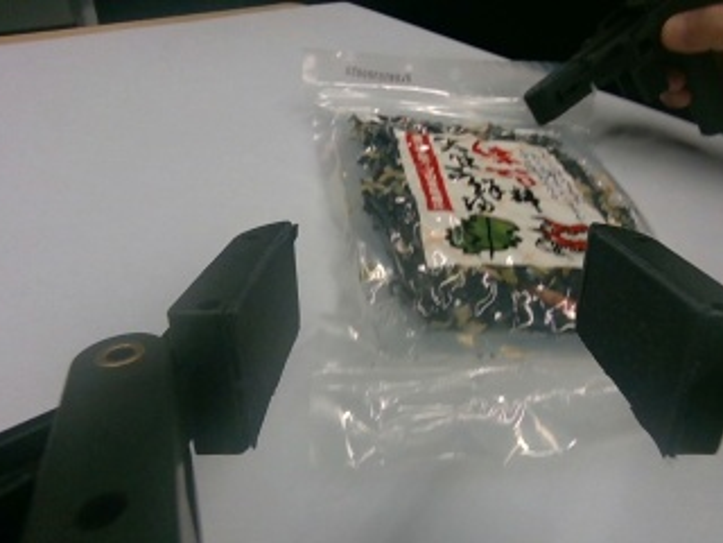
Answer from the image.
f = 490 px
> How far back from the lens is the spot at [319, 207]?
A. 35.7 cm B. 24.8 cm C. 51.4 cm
B.
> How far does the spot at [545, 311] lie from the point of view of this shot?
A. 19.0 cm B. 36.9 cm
A.
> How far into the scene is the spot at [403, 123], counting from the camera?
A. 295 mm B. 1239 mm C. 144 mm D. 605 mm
A.
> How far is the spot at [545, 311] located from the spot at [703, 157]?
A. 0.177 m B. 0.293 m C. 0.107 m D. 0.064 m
B.
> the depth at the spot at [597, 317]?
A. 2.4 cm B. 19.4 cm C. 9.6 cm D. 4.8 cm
C.
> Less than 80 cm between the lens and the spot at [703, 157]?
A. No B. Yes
B.
